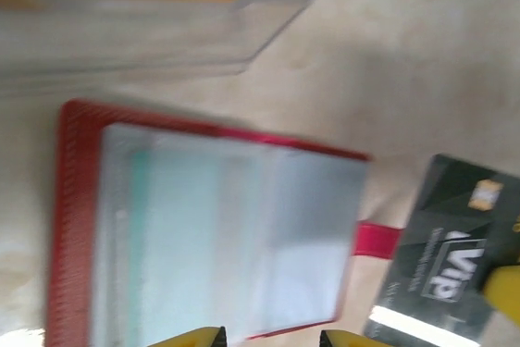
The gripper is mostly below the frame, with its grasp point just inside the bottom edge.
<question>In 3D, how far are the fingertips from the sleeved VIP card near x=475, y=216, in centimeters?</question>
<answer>Around 10.2 centimeters to the sleeved VIP card near x=475, y=216.</answer>
